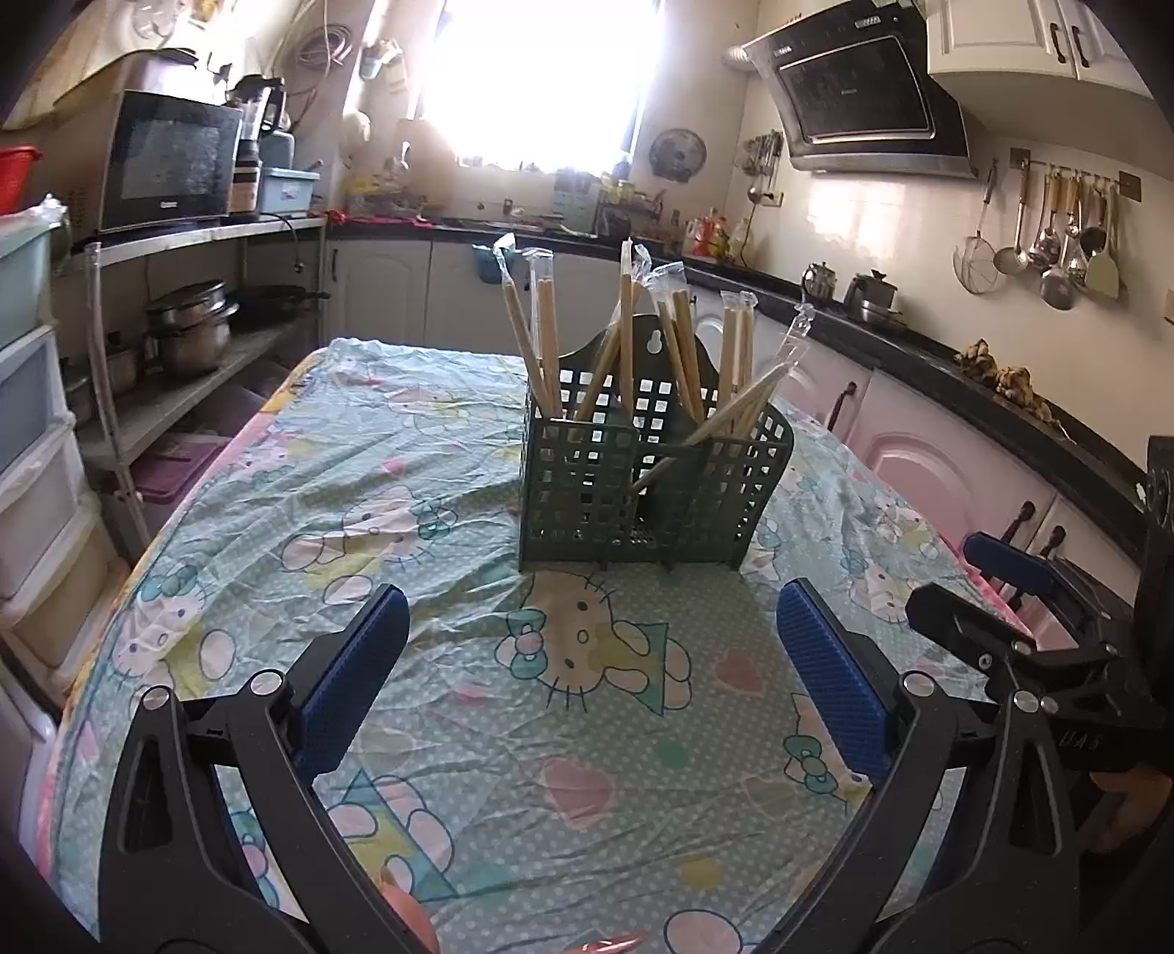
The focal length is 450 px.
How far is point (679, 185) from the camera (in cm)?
194.2
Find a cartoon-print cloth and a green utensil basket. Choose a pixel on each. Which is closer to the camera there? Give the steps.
Cartoon-print cloth: pixel (580, 753), depth ≈ 18.6 cm
Green utensil basket: pixel (698, 511), depth ≈ 30.5 cm
Depths: 18.6 < 30.5
Closer to the camera: cartoon-print cloth
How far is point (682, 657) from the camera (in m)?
0.249
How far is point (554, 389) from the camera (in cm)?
30.0
